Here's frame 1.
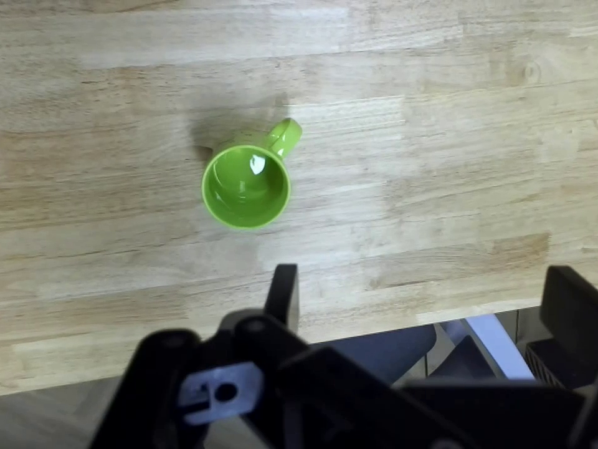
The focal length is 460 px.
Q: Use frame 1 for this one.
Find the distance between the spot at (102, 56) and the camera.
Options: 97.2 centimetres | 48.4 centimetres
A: 48.4 centimetres
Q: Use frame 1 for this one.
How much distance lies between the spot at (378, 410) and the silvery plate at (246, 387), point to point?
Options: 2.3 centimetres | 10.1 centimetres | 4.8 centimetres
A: 4.8 centimetres
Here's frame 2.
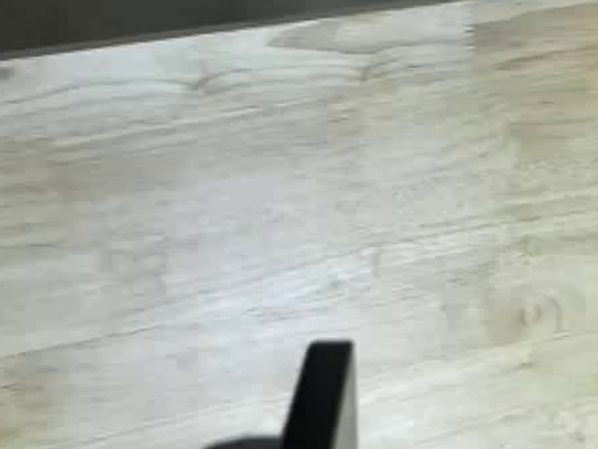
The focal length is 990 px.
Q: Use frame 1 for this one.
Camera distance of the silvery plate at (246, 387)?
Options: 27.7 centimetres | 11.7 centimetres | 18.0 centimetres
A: 11.7 centimetres
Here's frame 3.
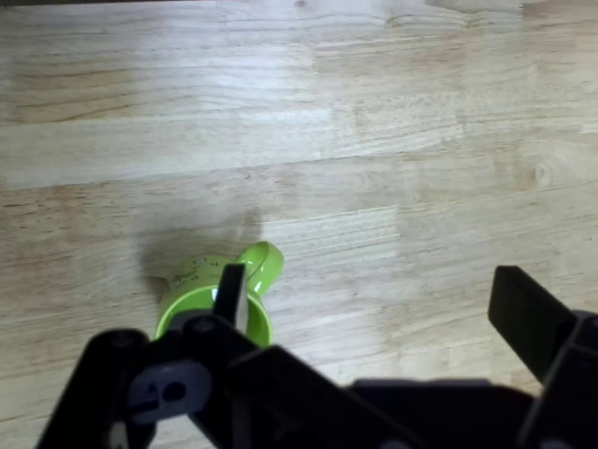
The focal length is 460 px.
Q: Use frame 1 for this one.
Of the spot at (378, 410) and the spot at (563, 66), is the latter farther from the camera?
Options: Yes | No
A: Yes
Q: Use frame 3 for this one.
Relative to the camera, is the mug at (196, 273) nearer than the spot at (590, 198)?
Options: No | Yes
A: Yes
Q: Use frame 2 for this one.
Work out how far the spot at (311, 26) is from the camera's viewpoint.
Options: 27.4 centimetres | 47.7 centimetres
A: 47.7 centimetres
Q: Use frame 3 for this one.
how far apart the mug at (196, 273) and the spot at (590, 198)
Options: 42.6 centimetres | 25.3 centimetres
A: 42.6 centimetres
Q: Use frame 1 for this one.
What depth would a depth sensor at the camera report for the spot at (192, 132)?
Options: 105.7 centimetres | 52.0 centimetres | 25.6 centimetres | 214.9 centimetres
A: 52.0 centimetres
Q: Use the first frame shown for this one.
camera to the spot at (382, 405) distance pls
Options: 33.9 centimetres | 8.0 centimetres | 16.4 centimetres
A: 8.0 centimetres
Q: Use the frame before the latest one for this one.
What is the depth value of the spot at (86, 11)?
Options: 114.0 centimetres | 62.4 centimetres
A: 114.0 centimetres
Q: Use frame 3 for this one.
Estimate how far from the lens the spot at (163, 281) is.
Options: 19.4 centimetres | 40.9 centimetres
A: 40.9 centimetres
